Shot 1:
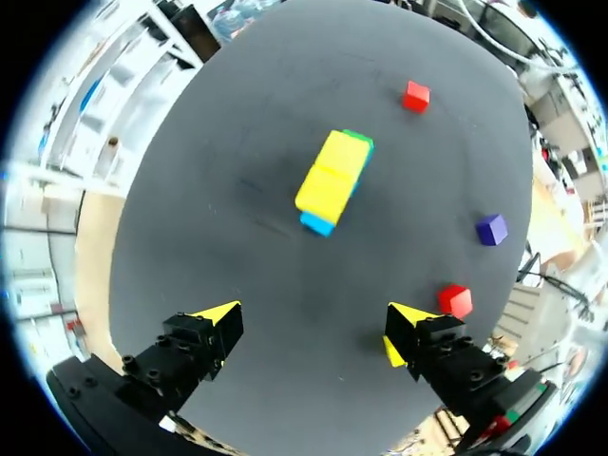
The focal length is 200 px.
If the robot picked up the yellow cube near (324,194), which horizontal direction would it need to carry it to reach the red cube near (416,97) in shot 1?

right

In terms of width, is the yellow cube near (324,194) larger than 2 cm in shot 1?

Yes.

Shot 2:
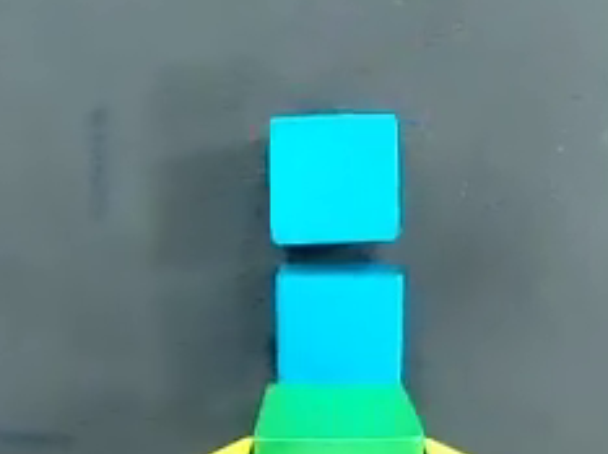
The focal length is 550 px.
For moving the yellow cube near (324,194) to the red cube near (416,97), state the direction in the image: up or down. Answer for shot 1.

up

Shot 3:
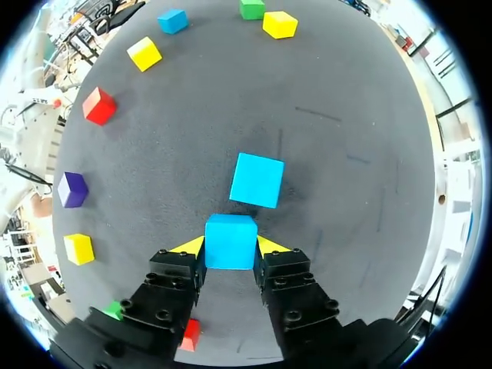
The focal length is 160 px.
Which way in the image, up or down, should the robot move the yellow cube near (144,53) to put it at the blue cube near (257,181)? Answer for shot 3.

down

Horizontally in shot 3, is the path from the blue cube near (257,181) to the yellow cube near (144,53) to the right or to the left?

left

